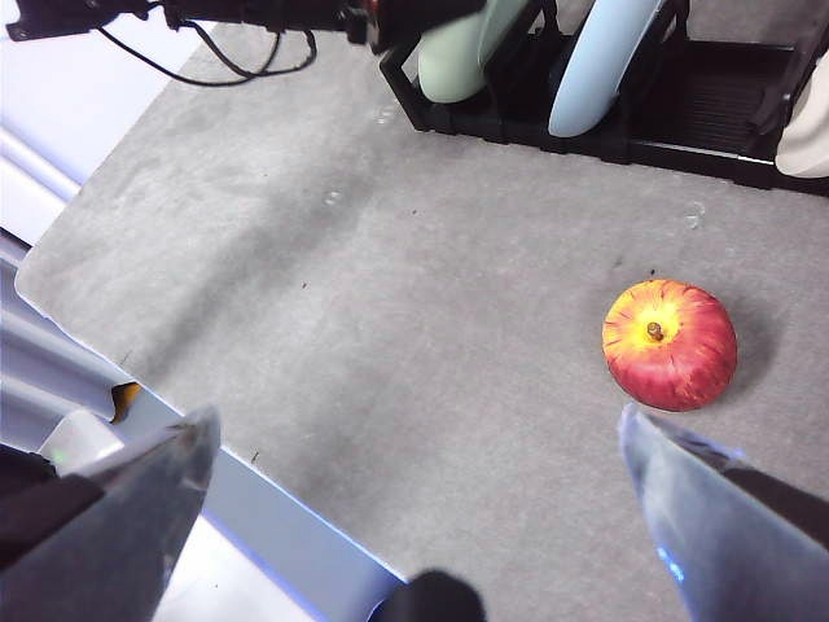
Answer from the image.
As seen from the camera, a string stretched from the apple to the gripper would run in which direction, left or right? left
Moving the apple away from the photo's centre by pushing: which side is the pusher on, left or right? left
